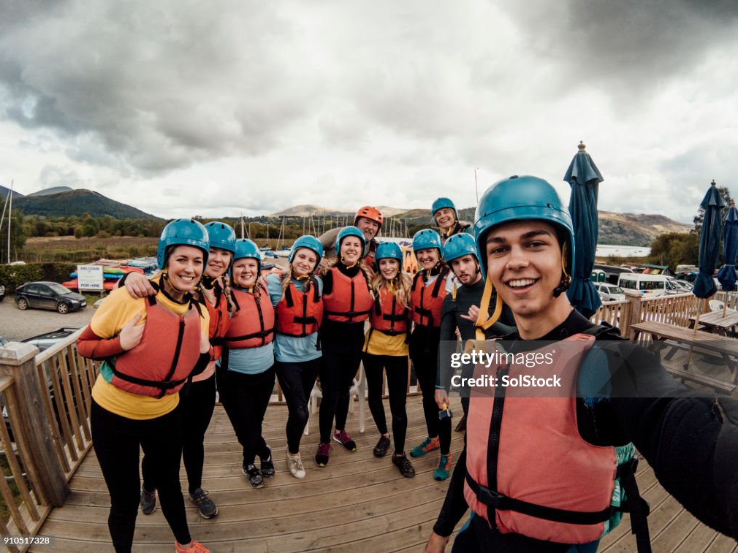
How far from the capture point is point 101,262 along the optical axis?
38.9 metres

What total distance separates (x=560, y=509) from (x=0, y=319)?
1312 inches

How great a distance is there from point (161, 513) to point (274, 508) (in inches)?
38.8

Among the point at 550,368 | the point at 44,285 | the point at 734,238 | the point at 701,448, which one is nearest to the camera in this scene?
the point at 701,448

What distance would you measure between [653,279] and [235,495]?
25.8 metres

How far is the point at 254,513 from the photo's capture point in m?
2.92

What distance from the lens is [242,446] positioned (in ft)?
11.7

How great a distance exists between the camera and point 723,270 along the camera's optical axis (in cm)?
879

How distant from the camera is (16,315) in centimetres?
2301

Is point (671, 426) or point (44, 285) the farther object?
point (44, 285)

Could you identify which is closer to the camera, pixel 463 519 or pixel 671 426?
pixel 671 426

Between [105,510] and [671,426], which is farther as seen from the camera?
[105,510]

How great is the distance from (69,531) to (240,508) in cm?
133

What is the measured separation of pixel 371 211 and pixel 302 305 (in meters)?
1.96

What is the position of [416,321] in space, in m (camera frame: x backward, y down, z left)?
(-3.47, 0.49, -0.50)

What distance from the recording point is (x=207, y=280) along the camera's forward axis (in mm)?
2970

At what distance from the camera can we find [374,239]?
4843mm

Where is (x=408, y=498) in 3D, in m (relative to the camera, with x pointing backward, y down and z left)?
(-3.15, 2.15, -0.38)

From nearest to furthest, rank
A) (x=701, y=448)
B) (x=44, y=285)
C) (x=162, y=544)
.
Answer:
(x=701, y=448) < (x=162, y=544) < (x=44, y=285)

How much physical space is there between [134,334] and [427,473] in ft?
10.2

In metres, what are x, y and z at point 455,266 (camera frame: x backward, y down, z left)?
(-3.06, -0.10, -0.81)

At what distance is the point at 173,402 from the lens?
231cm

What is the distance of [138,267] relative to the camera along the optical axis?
112 feet
